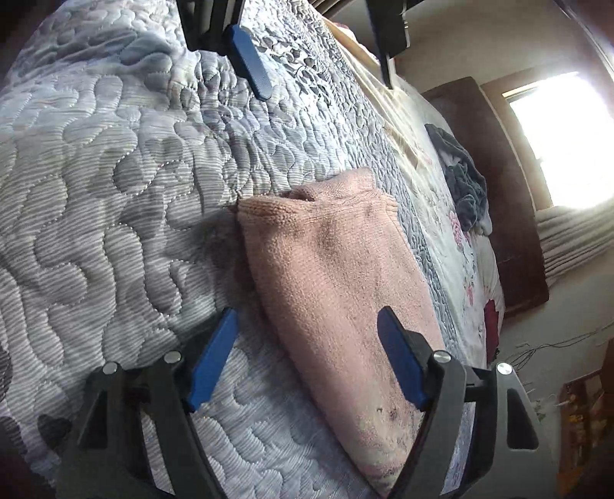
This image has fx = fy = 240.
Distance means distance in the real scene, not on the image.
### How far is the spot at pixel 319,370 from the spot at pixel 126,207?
They're about 14.2 cm apart.

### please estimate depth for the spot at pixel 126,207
It's roughly 8.1 cm from the lens.

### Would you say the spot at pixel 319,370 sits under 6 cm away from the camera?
no

